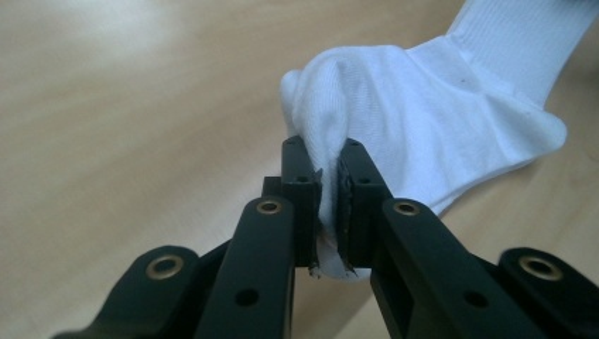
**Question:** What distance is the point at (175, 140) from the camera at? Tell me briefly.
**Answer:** Roughly 0.169 m from the viewpoint.

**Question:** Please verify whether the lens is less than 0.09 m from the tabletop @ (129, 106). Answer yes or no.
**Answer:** No.

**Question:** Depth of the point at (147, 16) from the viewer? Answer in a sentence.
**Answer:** That's 0.210 m.

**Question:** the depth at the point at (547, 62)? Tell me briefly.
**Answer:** Around 0.194 m.

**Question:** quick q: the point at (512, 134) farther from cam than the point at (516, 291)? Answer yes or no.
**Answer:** Yes.

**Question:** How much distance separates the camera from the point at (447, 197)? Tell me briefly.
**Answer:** Maybe 0.156 m.

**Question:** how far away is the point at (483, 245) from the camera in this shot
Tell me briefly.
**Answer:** Roughly 0.163 m from the viewpoint.

